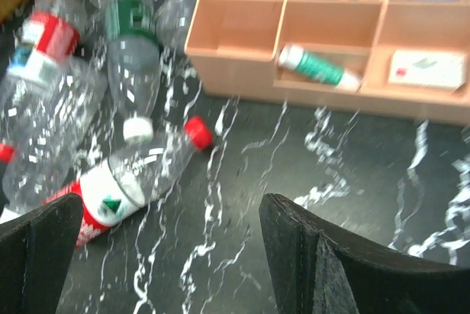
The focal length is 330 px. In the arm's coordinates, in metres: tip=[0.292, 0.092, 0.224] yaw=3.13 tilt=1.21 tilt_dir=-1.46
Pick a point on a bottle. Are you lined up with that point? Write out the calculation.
Bottle: at (132, 177)
Spot straight below the gripper: (237, 237)
Gap right in the picture ≈ -0.091 m
Gap up in the picture ≈ 0.056 m
Picture right, in the arm's axes = (cos(yaw), sin(yaw)) = (cos(3.13), sin(3.13)) = (-1.000, 0.012)
Picture up, in the arm's axes = (-sin(yaw), cos(yaw)) = (-0.012, -1.000)
Move = gap right × picture right + gap up × picture up = -0.091 × (-1.000, 0.012) + 0.056 × (-0.012, -1.000) = (0.090, -0.057) m
Goal = tip + move = (0.292, 0.092) + (0.090, -0.057) = (0.382, 0.035) m
Distance to move = √(0.090² + (-0.057)²) = 0.107 m
Lined up (within 0.02 m)? 0.107 ≥ 0.02, so no
